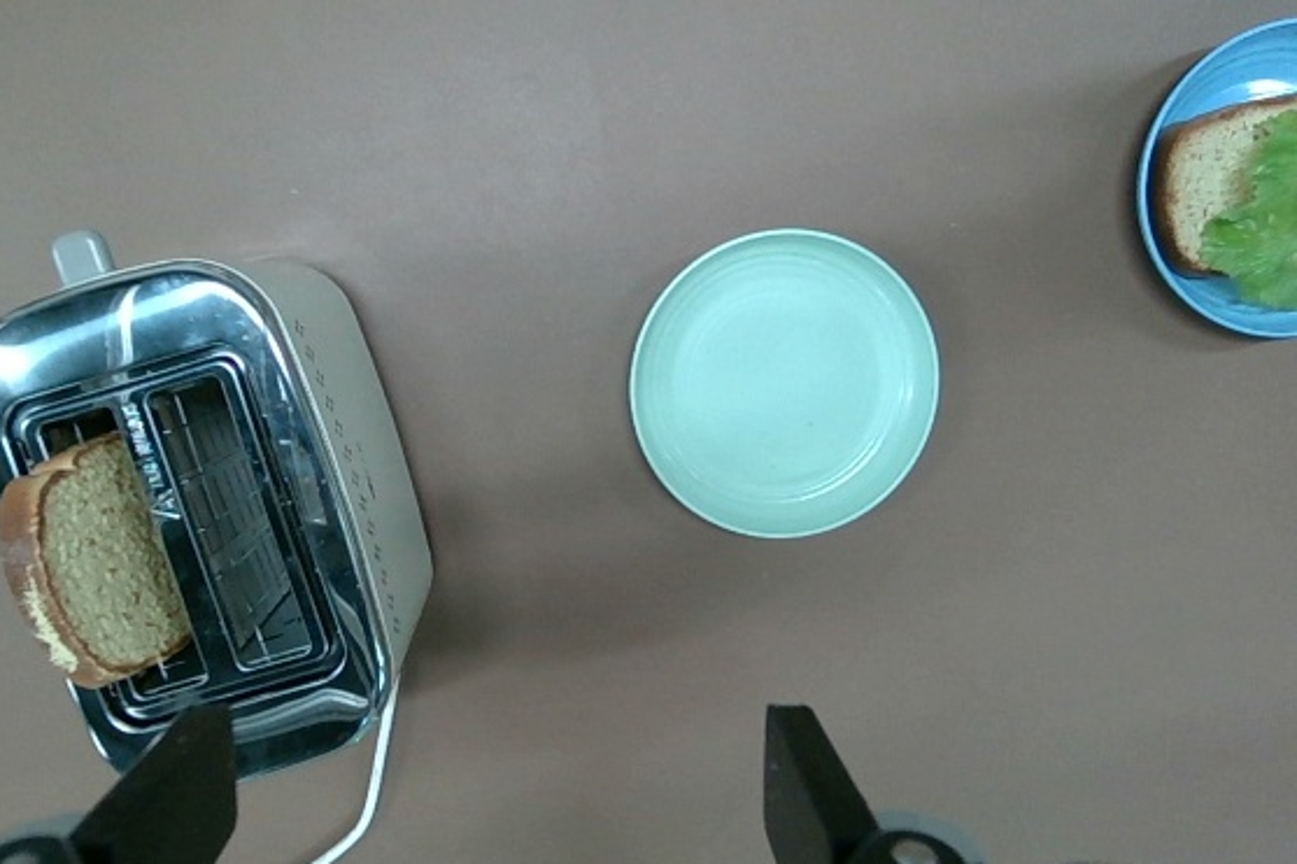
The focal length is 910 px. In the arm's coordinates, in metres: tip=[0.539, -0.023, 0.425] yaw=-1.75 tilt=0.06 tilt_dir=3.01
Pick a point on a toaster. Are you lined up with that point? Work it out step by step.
Toaster: pixel (234, 378)
Spot straight below the gripper: (541, 380)
Error right in the picture ≈ -0.137 m
Error up in the picture ≈ 0.030 m
Picture right, in the arm's axes = (cos(yaw), sin(yaw)) = (cos(-1.75), sin(-1.75)) = (-0.178, -0.984)
Picture up, in the arm's axes = (-sin(yaw), cos(yaw)) = (0.984, -0.178)
Move = error right · picture right + error up · picture up = -0.137 · (-0.178, -0.984) + 0.030 · (0.984, -0.178) = (0.054, 0.129) m
New position = tip + move = (0.539, -0.023) + (0.054, 0.129) = (0.593, 0.106) m
Length of the move = √(0.054² + 0.129²) = 0.140 m
Lined up (within 0.02 m)? 0.140 ≥ 0.02, so no
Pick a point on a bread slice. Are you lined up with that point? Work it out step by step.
Bread slice: pixel (89, 571)
Spot straight below the gripper: (541, 380)
Error right in the picture ≈ -0.196 m
Error up in the picture ≈ -0.051 m
Picture right, in the arm's axes = (cos(yaw), sin(yaw)) = (cos(-1.75), sin(-1.75)) = (-0.178, -0.984)
Picture up, in the arm's axes = (-sin(yaw), cos(yaw)) = (0.984, -0.178)
Move = error right · picture right + error up · picture up = -0.196 · (-0.178, -0.984) + (-0.051) · (0.984, -0.178) = (-0.015, 0.202) m
New position = tip + move = (0.539, -0.023) + (-0.015, 0.202) = (0.524, 0.179) m
Length of the move = √((-0.015)² + 0.202²) = 0.203 m
Lined up (within 0.02 m)? 0.203 ≥ 0.02, so no
